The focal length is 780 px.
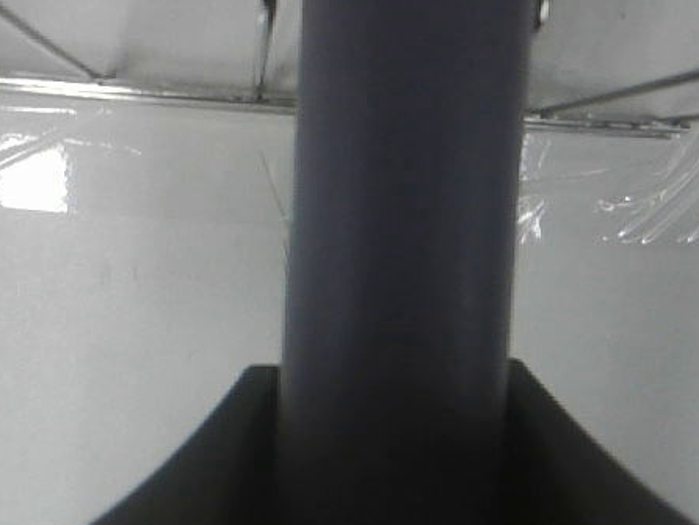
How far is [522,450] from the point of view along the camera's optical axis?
96 millimetres

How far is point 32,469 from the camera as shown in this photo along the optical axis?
0.666 feet

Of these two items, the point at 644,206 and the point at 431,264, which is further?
the point at 644,206

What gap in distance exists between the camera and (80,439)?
203mm

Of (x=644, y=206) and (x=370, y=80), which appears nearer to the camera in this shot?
(x=370, y=80)

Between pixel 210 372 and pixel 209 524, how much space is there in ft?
0.443

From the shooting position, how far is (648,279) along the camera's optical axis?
209 mm

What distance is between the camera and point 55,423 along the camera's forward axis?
20.2cm

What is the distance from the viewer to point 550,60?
19.6 centimetres

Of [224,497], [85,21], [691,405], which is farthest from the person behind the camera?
[691,405]

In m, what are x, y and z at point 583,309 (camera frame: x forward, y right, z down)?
(0.209, 0.063, 0.013)

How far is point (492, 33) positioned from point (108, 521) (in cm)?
6.7

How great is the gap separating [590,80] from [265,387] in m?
0.133

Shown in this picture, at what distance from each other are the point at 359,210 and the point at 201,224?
0.383 ft

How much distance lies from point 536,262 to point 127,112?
0.364 ft

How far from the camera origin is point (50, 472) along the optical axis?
0.204 m

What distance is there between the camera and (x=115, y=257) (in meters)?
0.199

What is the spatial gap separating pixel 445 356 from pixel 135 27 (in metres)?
0.132

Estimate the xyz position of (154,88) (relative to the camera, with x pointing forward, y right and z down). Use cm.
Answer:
(19.3, -4.8, -4.3)

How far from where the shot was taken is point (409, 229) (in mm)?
92

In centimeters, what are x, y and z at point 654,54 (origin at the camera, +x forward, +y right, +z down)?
(19.8, 7.9, -5.4)

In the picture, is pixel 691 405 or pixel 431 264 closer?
pixel 431 264

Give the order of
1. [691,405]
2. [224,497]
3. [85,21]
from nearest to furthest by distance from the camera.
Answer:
[224,497]
[85,21]
[691,405]
